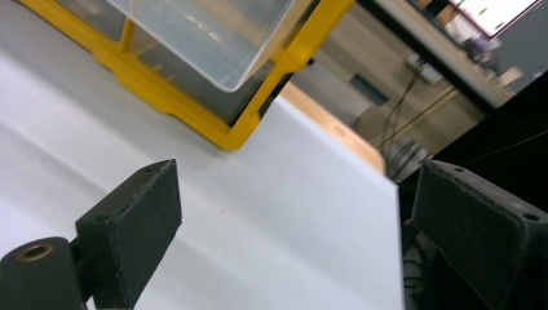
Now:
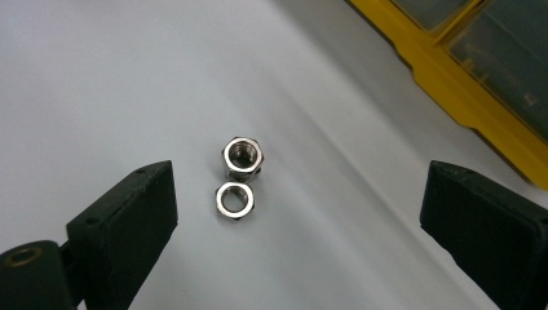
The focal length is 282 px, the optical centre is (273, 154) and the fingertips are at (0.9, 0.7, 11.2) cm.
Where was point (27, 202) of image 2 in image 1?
out of view
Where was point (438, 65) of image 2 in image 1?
[131, 69]
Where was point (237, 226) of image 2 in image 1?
out of view
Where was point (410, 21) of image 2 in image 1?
[100, 34]
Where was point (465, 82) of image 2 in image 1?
[157, 82]
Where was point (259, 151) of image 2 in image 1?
out of view
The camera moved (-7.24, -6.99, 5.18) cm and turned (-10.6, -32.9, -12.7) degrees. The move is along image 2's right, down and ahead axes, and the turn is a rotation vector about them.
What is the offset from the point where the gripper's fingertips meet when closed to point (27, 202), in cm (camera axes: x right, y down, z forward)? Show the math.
Same point in image 1: out of view, so can't triangulate
Depth by eye ≈ 14.3 cm
Right of the camera = (x - centre x) × depth / focal length = (27 - 273) × 14.3 / 282 = -12.5 cm
Down from the camera = (y - centre y) × depth / focal length = (202 - 154) × 14.3 / 282 = 2.4 cm
From the fingertips = (right, down, depth) - fingertips = (-12.5, 2.4, 14.3) - (0.9, 0.7, 11.2) = (-13.4, 1.7, 3.1) cm
Between the fingers? no
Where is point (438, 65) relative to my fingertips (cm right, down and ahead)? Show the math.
Same point in image 1: (131, 69)
Lens distortion: small
Without the rotation = (131, 69) rotated by (10.6, 32.9, 12.7) degrees = (326, 6)
Shift in x = 326 - 438 = -112 px
Pixels from centre = 326 - 273 = 53 px
Depth = (focal length × move right - pixels from centre × move ahead) / shift = (282 × (-7.24) - 53 × 5.18) / (-112) = (-2041.68 - 274.54) / (-112) = -2316.22 / (-112) = 20.7 cm
Right of the camera ≈ 12.3 cm
Down from the camera ≈ -6.7 cm
From the fingertips = (right, down, depth) - fingertips = (12.3, -6.7, 20.7) - (0.9, 0.7, 11.2) = (11.4, -7.4, 9.5) cm
Between the fingers? no
